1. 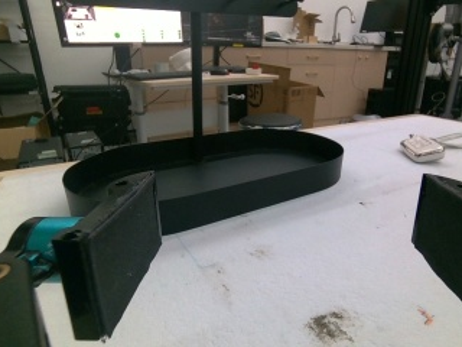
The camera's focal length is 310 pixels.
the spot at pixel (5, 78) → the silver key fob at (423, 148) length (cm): 276.3
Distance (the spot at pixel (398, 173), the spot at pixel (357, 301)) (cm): 23.9
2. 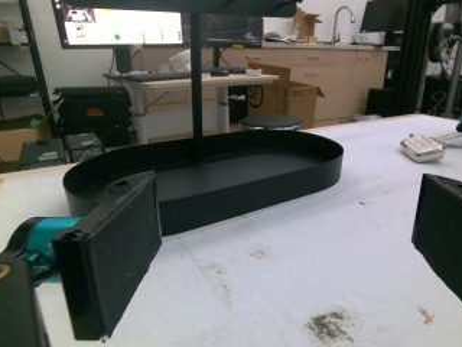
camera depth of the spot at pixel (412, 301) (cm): 17.5
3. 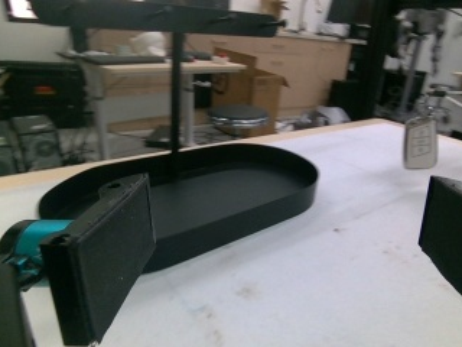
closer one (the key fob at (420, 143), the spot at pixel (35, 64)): key fob at (420, 143)
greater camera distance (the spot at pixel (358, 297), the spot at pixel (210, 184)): spot at pixel (210, 184)
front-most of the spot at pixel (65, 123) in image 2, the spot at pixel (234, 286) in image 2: spot at pixel (234, 286) in image 2
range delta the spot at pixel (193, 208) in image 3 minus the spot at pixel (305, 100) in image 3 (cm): -286.3
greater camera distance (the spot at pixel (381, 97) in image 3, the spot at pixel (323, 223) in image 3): spot at pixel (381, 97) in image 3
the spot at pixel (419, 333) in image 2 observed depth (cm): 15.5
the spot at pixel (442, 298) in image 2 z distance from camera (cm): 17.6
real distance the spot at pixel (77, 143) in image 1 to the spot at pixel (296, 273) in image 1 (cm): 165.8
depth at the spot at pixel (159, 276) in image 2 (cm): 20.5
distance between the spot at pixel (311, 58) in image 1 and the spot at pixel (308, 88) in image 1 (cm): 73.7
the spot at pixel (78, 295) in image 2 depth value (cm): 6.4
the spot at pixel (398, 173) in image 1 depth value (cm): 36.3
